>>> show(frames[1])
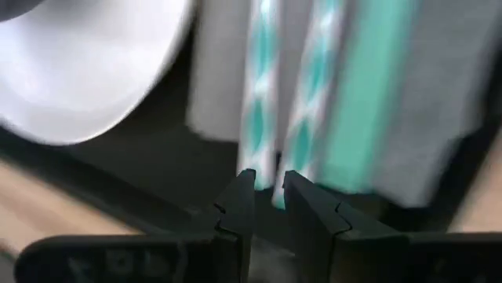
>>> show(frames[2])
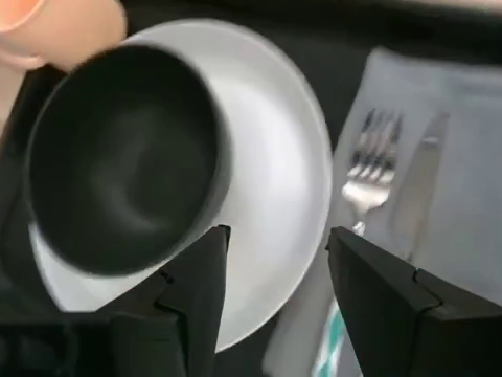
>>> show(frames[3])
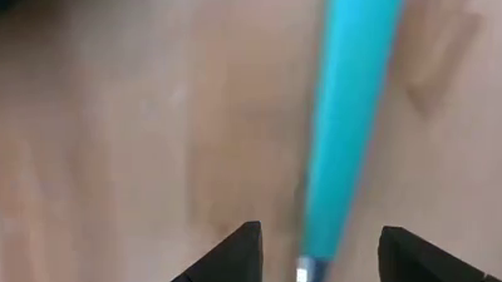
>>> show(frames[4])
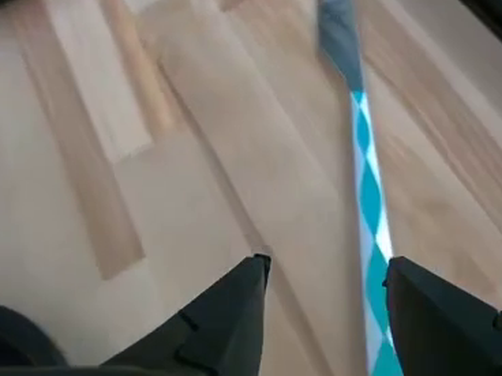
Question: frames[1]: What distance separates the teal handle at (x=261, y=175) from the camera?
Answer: Somewhere near 127 mm.

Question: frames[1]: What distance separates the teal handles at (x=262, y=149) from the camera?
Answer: Maybe 124 mm.

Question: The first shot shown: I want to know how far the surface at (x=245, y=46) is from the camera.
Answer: The camera is 115 mm from the surface at (x=245, y=46).

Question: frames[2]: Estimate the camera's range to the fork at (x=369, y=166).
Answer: I'd estimate 228 mm.

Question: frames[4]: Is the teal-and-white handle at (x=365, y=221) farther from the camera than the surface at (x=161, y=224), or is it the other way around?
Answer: I think the surface at (x=161, y=224).

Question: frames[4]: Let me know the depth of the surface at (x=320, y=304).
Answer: Roughly 170 mm.

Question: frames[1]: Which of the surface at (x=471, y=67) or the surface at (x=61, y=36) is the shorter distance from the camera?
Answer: The surface at (x=471, y=67) is in front.

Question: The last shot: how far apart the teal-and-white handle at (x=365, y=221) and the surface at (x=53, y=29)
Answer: My estimate is 222 mm.

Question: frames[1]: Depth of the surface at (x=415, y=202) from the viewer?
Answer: About 99 mm.

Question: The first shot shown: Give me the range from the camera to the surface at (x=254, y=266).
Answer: Approximately 154 mm.

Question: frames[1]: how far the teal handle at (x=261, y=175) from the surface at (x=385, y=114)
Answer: That's roughly 61 mm.

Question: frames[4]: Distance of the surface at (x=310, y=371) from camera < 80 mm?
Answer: No.

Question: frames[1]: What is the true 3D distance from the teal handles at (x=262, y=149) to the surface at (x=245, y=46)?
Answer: Around 48 mm, point to point.

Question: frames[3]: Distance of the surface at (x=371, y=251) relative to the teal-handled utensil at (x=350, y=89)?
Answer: I'd say 55 mm.

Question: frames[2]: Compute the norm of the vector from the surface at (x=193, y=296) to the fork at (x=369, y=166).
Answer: Approximately 188 mm.

